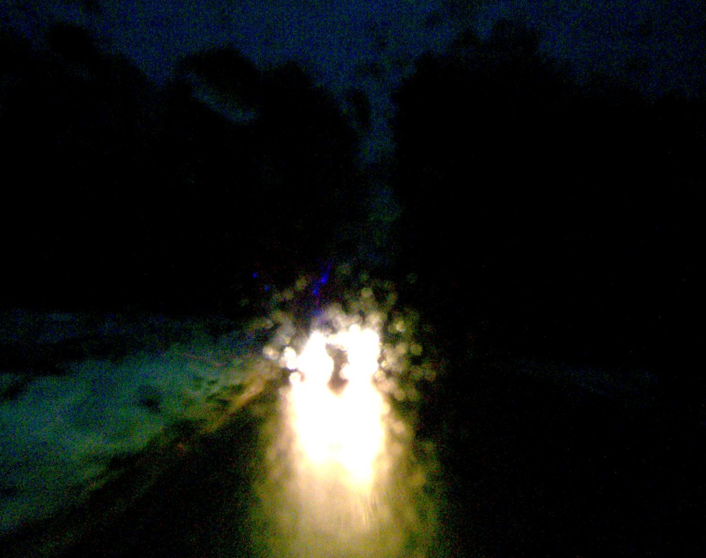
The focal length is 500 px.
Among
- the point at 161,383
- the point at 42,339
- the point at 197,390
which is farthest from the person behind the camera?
the point at 42,339

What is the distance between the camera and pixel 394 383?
1305cm

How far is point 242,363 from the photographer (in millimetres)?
13614

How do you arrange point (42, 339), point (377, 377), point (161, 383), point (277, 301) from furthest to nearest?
1. point (277, 301)
2. point (377, 377)
3. point (42, 339)
4. point (161, 383)

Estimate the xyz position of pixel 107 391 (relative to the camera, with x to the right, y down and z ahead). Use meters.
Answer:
(-3.63, 1.64, 7.01)

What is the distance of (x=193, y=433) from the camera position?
22.3 ft

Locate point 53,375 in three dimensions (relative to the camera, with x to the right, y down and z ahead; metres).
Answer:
(-4.17, 1.33, 6.60)

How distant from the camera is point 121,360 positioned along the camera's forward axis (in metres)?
8.84

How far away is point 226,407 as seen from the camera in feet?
28.4

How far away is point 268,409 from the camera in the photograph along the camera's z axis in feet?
31.1

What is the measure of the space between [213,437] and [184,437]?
715mm

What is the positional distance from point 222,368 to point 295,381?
236cm

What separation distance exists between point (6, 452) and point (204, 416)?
363 centimetres

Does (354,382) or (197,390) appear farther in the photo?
(354,382)

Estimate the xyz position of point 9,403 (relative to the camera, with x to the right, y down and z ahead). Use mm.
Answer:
(-3868, 1383, 5284)

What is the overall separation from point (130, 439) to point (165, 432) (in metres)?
0.75

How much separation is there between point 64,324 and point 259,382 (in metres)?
6.59

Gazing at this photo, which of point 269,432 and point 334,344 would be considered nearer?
point 269,432

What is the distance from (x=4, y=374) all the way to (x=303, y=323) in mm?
30833

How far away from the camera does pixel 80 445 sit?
16.5 ft

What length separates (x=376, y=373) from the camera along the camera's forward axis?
1562 cm

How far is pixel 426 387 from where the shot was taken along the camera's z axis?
39.8 ft

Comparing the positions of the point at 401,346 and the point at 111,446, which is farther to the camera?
the point at 401,346
